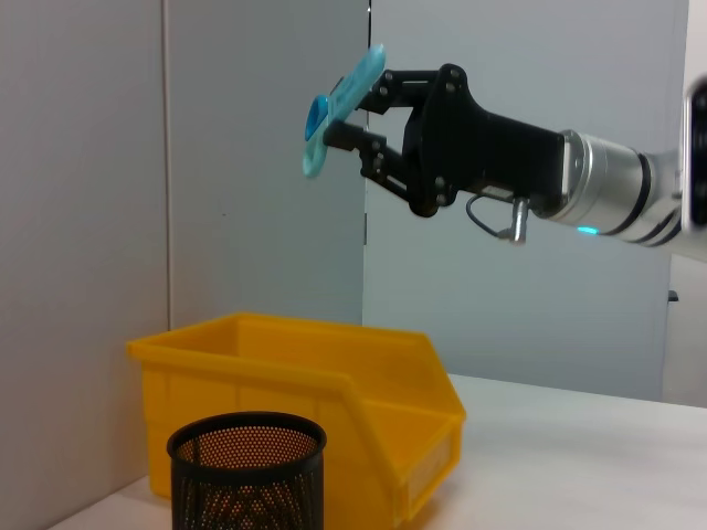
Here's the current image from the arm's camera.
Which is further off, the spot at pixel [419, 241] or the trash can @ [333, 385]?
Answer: The spot at pixel [419, 241]
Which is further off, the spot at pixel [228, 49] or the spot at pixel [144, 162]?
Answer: The spot at pixel [228, 49]
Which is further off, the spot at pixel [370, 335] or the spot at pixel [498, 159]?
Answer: The spot at pixel [370, 335]
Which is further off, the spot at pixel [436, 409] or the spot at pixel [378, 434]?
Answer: The spot at pixel [436, 409]
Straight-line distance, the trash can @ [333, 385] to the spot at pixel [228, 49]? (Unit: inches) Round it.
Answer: 14 inches
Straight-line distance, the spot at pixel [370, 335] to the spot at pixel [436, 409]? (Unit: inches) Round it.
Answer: 3 inches
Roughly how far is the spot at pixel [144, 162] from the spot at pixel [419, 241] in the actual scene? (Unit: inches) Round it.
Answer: 18 inches
